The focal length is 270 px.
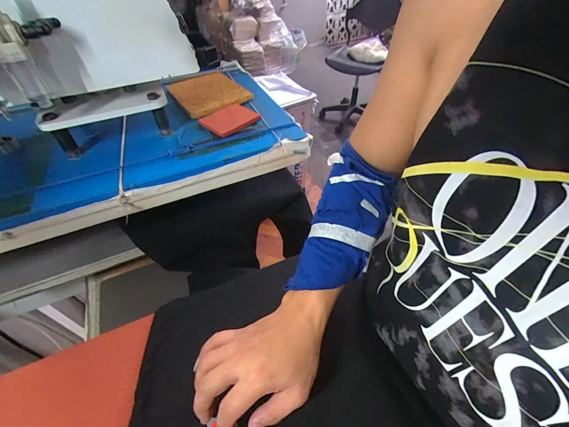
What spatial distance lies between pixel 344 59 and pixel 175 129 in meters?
2.155

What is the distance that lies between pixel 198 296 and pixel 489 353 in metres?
0.354

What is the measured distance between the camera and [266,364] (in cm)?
26.7

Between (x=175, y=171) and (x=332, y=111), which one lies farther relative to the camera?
(x=332, y=111)

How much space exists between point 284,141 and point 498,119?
0.337 metres

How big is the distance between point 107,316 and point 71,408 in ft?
0.631

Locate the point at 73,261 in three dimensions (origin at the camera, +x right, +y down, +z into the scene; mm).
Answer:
(-359, 81, 467)

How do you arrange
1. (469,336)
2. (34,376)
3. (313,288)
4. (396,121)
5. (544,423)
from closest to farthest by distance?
(544,423), (469,336), (396,121), (313,288), (34,376)

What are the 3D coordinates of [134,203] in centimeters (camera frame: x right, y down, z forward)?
(-23.1, -1.5, 42.2)

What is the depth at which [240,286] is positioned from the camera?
16.72 inches

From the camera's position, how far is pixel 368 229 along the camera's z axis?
1.052ft

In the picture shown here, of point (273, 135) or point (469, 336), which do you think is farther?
point (273, 135)

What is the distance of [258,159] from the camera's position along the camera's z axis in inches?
18.37

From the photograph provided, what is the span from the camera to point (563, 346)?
0.154 m

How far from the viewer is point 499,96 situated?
15.7 cm

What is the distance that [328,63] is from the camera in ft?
7.373

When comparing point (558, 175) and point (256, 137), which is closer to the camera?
point (558, 175)

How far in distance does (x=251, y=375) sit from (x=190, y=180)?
296 millimetres

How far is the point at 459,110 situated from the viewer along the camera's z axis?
17.8 centimetres

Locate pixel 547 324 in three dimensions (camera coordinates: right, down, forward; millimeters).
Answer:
(153, 65, 160)

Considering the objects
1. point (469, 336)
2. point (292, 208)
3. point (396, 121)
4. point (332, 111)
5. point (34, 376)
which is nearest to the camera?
point (469, 336)

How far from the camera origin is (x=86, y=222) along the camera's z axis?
1.353 feet

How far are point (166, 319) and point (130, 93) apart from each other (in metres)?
0.355
